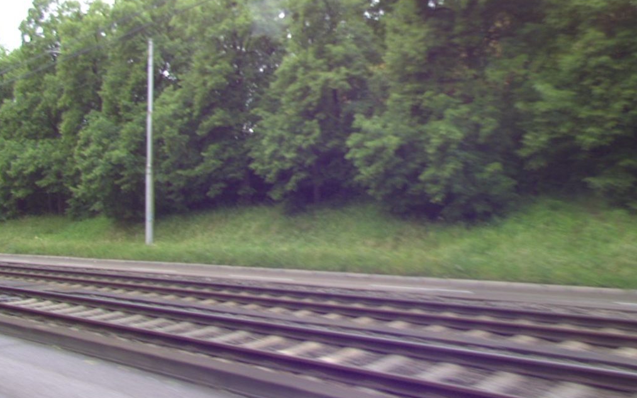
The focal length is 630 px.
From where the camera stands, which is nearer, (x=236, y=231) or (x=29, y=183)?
(x=236, y=231)

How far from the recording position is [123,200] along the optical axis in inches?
1441

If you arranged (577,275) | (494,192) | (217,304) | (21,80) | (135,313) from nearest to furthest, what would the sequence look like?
(135,313), (217,304), (577,275), (494,192), (21,80)

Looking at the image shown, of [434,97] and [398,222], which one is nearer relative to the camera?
[434,97]

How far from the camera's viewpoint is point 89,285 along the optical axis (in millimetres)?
15773

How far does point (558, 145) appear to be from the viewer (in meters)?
21.8

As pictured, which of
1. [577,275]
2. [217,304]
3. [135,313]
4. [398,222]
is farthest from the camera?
[398,222]

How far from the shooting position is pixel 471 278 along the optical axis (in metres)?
19.5

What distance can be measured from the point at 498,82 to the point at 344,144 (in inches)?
295

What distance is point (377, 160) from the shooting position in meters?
23.8

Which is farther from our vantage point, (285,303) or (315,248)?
(315,248)

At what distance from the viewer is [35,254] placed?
3803 centimetres

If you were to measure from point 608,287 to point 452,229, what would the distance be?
7.62 m

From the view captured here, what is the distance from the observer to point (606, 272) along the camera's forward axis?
1733cm

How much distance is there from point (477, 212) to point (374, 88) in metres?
7.14

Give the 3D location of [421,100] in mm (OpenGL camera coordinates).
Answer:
(3999, 3728, -24523)

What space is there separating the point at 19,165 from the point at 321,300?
123 ft

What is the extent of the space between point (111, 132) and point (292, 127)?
589 inches

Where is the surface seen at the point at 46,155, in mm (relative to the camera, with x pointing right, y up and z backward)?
(-18971, 2935, -43745)

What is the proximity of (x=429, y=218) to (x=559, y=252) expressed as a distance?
6755 millimetres

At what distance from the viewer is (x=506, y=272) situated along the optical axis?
1881 cm

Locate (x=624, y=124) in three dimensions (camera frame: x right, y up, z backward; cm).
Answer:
(982, 232, -2023)

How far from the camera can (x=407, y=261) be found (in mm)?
21195
